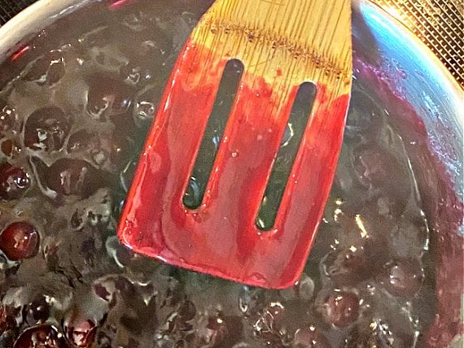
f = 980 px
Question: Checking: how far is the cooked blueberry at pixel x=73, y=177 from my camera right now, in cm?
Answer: Approximately 29.0cm.

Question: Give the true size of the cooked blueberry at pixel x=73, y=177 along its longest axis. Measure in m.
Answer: Approximately 0.018m.

